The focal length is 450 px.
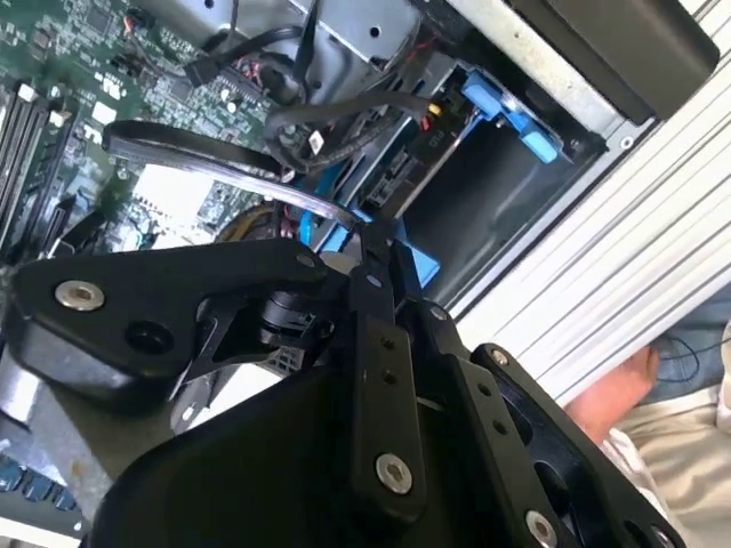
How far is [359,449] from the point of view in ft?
0.212

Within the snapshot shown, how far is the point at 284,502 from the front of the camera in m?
0.061

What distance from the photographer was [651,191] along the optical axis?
0.365m

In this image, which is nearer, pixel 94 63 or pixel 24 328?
pixel 24 328

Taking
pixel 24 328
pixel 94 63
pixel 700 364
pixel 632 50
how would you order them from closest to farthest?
pixel 24 328 < pixel 632 50 < pixel 94 63 < pixel 700 364

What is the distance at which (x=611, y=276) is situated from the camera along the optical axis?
0.406 metres

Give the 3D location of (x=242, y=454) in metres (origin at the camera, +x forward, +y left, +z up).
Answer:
(0.065, 0.017, -0.026)

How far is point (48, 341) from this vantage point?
0.062 m

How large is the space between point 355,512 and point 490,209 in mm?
202

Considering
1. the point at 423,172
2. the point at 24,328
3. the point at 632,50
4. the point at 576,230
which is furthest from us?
the point at 576,230

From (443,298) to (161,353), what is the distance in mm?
175

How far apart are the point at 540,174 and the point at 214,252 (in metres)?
0.172

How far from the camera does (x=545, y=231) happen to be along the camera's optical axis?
19.4 cm

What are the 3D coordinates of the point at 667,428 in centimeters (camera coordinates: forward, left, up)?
(64.7, -43.9, -22.6)

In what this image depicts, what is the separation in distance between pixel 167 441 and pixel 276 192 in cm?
9.9

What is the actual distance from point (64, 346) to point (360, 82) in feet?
0.950

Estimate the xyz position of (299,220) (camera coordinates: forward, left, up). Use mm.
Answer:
(253, 36, 29)

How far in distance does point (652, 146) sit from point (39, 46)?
0.435m

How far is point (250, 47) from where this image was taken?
27.8 centimetres

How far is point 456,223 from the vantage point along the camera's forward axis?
260 mm

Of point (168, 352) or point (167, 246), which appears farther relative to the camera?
point (167, 246)

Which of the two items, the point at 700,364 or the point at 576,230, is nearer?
the point at 576,230

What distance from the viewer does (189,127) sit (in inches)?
12.21
